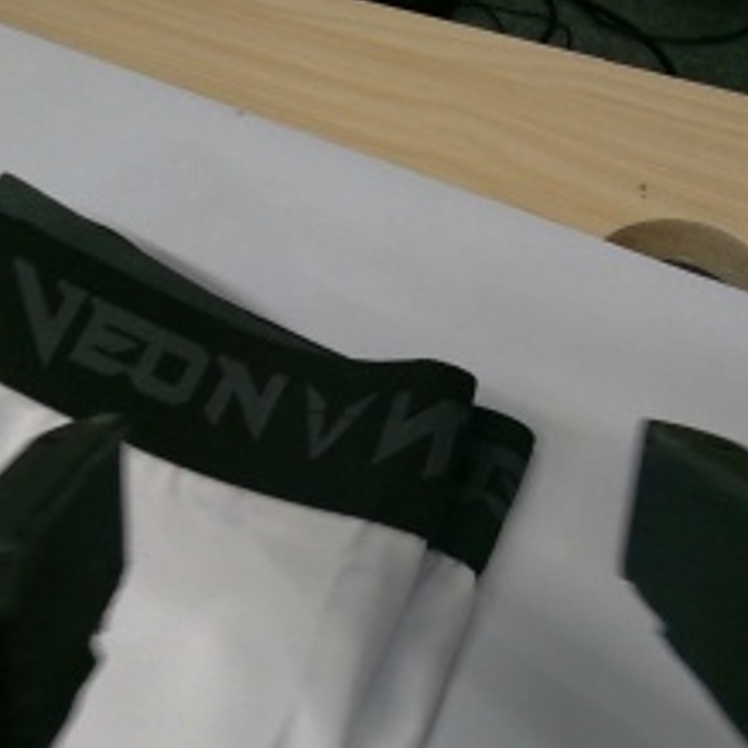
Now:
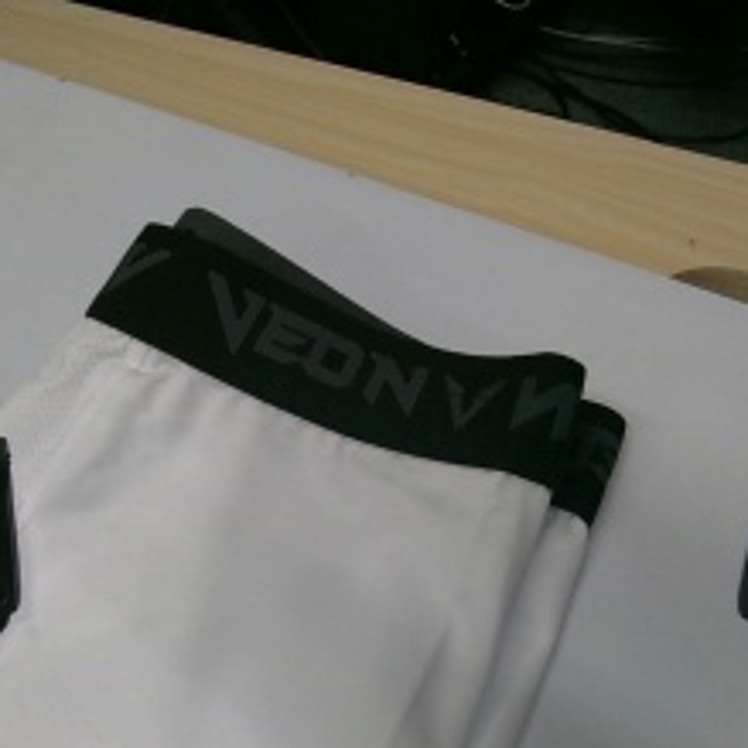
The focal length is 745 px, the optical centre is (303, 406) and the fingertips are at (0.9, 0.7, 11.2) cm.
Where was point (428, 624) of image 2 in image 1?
[266, 715]
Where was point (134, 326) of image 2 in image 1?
out of view
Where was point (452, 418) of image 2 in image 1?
[309, 444]
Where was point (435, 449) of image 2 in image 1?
[284, 486]
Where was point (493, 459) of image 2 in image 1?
[352, 502]
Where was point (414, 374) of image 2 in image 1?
[269, 384]
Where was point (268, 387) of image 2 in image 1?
[87, 405]
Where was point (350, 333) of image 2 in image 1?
[192, 332]
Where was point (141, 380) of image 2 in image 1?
out of view
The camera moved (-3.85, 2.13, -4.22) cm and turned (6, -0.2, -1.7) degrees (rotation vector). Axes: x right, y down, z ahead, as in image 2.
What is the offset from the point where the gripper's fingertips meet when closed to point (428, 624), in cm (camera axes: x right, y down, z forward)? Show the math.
In image 1: (266, 715)
Lens distortion: small
Corrected for the turn = (266, 715) rotated by (-6, 0.2, 1.7) degrees = (256, 810)
Shift in y = 810 - 624 = 186 px
Pixels from centre = 810 - 406 = 404 px
Depth = (focal length * move down - pixels from centre * move ahead) / shift = (745 * 2.13 - 404 * (-4.22)) / 186 = (1586.85 - (-1704.88)) / 186 = 3291.73 / 186 = 17.7 cm
Right of the camera = (x - centre x) * depth / focal length = (428 - 303) * 17.7 / 745 = 3.0 cm
Down from the camera = (y - centre y) * depth / focal length = (624 - 406) * 17.7 / 745 = 5.2 cm
Offset = (right, down, depth) - fingertips = (3.0, 5.2, 17.7) - (0.9, 0.7, 11.2) = (2.1, 4.5, 6.5) cm
Between the fingers? no
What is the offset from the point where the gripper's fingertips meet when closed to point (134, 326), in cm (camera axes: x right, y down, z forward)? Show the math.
In image 1: out of view, so can't triangulate
Depth by eye ~ 21.8 cm
Right of the camera = (x - centre x) * depth / focal length = (134 - 303) * 21.8 / 745 = -4.9 cm
Down from the camera = (y - centre y) * depth / focal length = (326 - 406) * 21.8 / 745 = -2.3 cm
Offset = (right, down, depth) - fingertips = (-4.9, -2.3, 21.8) - (0.9, 0.7, 11.2) = (-5.8, -3.0, 10.6) cm
Between the fingers? no
